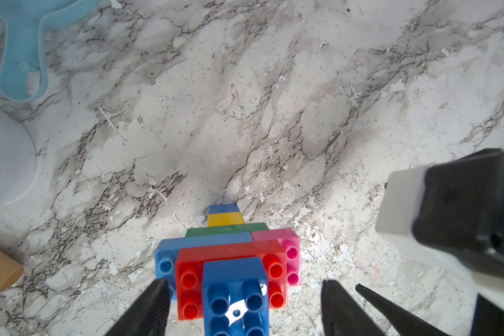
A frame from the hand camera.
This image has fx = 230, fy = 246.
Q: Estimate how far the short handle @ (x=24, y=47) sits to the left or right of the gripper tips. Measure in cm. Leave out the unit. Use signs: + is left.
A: +20.0
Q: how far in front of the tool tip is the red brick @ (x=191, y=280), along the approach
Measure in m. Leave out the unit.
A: 0.017
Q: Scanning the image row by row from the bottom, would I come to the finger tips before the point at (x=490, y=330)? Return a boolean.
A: False
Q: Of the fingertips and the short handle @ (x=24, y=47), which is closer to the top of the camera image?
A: The short handle @ (x=24, y=47)
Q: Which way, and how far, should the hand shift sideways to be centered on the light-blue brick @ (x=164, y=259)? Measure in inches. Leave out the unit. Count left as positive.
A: +1.7
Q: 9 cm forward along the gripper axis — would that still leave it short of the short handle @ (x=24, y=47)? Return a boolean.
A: True
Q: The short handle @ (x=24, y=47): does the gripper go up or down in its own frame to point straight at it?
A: up
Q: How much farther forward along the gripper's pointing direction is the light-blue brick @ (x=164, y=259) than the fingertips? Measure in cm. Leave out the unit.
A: 3.0
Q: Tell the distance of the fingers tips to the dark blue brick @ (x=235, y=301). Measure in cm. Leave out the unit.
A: 1.6
